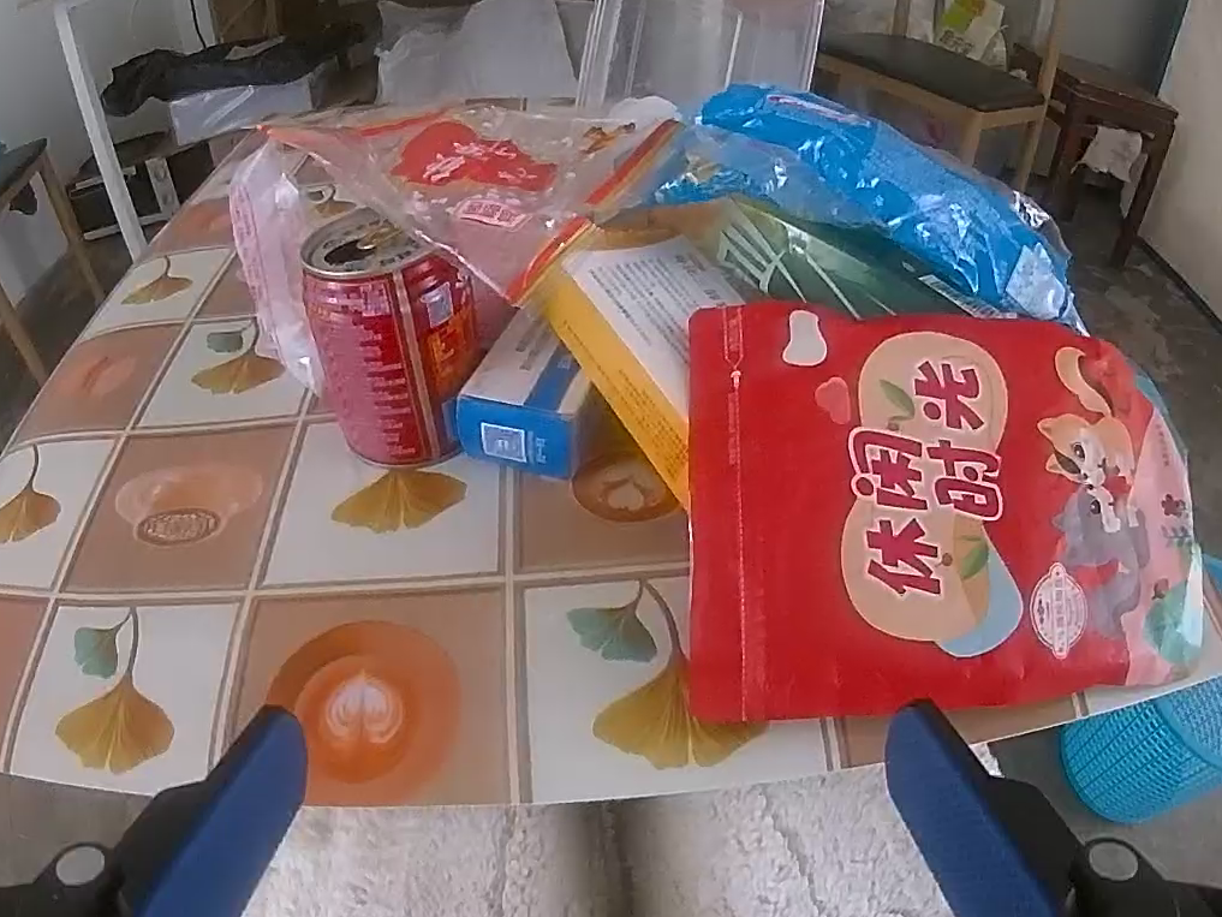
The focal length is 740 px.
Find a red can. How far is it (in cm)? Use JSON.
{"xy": [391, 307], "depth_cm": 24.5}
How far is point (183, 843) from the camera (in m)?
0.070
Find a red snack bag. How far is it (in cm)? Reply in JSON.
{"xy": [939, 507], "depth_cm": 22.0}
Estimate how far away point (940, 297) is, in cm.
25.0
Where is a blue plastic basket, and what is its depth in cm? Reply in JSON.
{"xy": [1132, 762], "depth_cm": 55.4}
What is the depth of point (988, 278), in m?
0.266
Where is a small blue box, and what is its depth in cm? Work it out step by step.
Location: (524, 409)
Edge pixels: (479, 366), (589, 444)
Apparent span = √((589 - 479)² + (444 - 366)²) = 135 px
Physical span ≈ 5.4 cm
Distance = focal length × physical span / apparent span = 740 × 5.4 / 135 = 29.6 cm
